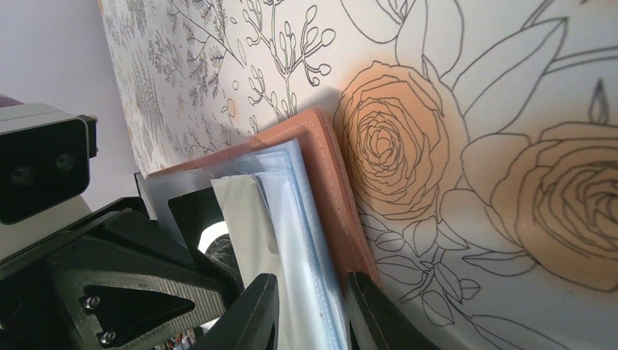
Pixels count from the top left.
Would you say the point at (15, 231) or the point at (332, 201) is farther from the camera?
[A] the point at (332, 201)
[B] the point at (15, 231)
B

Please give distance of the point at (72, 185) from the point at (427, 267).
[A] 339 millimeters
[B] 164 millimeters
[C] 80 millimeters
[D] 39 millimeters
B

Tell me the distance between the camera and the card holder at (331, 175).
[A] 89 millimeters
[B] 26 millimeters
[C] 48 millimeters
A

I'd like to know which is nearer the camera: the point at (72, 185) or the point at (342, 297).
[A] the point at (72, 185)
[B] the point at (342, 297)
B

